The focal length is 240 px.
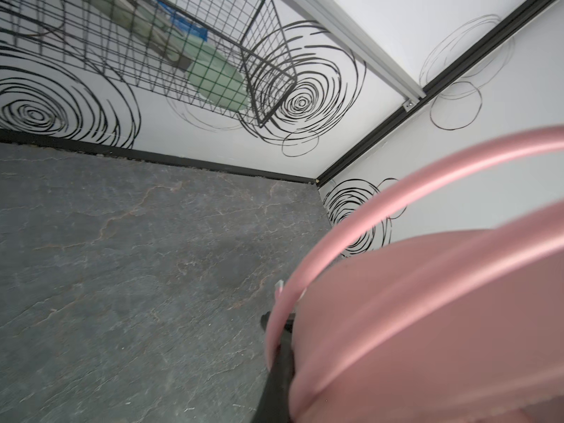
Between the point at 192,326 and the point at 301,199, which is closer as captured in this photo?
the point at 192,326

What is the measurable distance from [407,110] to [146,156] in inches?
27.64

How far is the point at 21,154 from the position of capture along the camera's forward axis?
42.3 centimetres

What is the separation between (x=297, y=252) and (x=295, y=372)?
619 millimetres

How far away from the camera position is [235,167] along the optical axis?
0.708 m

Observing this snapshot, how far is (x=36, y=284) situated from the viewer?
1.197 ft

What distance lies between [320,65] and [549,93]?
48.9 cm

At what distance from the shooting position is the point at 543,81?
0.472 m

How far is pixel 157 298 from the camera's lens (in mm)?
441

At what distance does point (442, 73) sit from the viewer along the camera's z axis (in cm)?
60.1

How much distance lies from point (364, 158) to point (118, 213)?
703 millimetres

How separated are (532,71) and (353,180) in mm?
492

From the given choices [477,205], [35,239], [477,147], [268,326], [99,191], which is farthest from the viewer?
[477,205]

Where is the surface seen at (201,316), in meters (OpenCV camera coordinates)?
(-0.154, 0.192, 0.469)

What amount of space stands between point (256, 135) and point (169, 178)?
0.773 ft

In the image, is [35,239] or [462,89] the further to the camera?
[462,89]

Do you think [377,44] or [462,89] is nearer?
[377,44]

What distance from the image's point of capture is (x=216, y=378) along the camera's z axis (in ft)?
1.435

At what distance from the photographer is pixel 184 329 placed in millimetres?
444

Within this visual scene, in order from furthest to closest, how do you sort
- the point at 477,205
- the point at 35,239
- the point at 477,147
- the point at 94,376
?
the point at 477,205
the point at 35,239
the point at 94,376
the point at 477,147

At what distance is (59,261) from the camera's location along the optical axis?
390 mm

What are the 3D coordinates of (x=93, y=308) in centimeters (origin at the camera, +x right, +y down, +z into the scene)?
(-29.2, 14.2, 38.7)

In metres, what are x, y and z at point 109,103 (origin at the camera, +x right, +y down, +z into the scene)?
(-0.318, -0.188, 0.465)
